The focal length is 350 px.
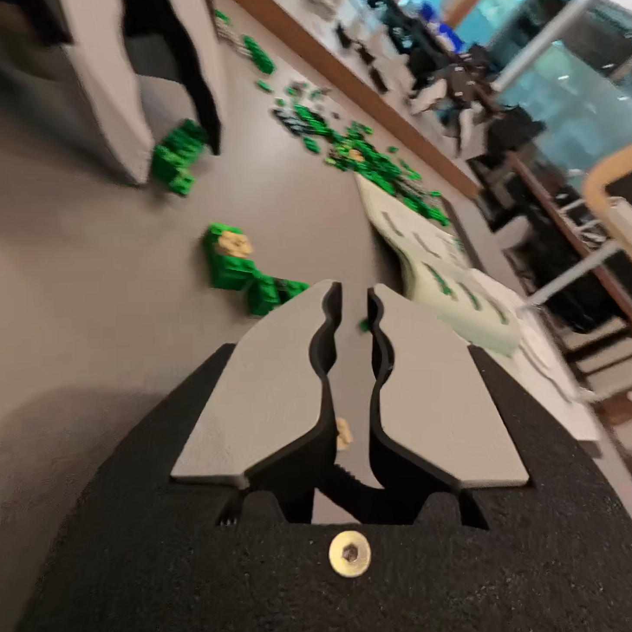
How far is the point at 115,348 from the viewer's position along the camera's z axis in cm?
13.6

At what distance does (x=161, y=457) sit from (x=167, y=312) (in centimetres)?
9.6

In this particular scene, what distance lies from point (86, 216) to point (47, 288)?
4.1 centimetres

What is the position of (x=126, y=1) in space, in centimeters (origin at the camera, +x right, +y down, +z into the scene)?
(-9.2, -15.7, 18.4)

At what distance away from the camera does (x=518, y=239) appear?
7.710ft

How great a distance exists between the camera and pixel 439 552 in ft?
0.158

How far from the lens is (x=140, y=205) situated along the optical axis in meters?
0.179

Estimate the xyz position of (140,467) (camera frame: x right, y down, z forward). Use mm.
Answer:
(-31, 28, 69)

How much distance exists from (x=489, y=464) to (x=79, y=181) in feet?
0.628

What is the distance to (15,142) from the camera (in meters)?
0.159

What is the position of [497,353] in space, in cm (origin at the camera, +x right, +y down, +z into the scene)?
(19.2, 3.9, 34.3)

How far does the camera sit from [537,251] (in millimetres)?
1982

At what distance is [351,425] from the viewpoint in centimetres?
18.1

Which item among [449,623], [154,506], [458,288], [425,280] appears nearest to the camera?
[449,623]

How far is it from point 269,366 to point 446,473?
0.155 feet

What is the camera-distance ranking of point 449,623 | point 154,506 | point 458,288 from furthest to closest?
point 458,288 > point 154,506 > point 449,623

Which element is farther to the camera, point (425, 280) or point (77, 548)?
point (425, 280)

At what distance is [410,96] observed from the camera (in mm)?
729

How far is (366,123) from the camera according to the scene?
0.516m

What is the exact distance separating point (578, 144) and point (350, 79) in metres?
4.845

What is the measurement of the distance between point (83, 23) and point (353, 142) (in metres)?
0.319
